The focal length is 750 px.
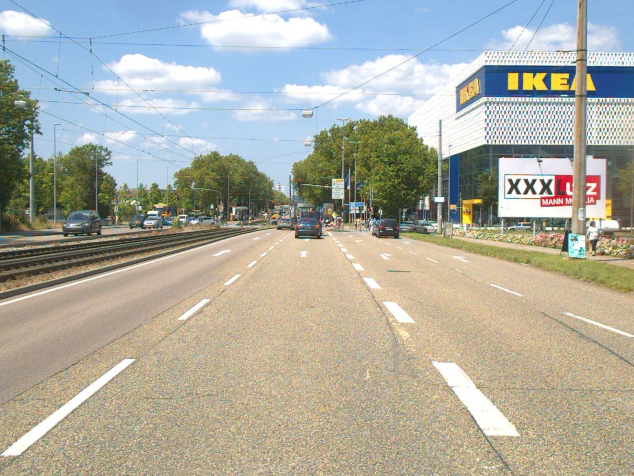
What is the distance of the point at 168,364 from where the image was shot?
780cm

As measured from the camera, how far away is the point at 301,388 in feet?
22.5

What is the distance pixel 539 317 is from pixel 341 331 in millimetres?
3925

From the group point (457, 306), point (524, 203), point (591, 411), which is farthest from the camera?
point (524, 203)

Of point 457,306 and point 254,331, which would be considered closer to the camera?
point 254,331

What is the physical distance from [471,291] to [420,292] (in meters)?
1.49

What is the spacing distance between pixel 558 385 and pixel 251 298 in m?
7.90

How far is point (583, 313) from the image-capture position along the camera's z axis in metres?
13.2

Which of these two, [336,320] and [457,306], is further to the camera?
[457,306]

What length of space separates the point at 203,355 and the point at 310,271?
517 inches

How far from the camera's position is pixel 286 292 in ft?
50.2

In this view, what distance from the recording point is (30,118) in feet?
199

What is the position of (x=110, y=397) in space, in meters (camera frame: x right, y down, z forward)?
(-1.74, 1.28, 6.41)

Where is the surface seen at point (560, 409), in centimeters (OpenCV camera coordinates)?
(200, 134, 617)

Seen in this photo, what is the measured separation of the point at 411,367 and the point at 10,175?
201 ft

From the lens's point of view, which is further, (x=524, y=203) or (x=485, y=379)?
(x=524, y=203)

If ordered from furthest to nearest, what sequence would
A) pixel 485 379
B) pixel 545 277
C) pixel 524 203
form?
pixel 524 203, pixel 545 277, pixel 485 379

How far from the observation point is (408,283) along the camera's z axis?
60.5ft

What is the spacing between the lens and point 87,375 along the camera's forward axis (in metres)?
7.25

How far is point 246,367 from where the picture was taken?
7.73 m

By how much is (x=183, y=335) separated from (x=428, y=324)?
356cm

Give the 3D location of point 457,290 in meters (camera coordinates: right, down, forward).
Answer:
(3.10, 1.12, 16.62)

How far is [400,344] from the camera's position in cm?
916
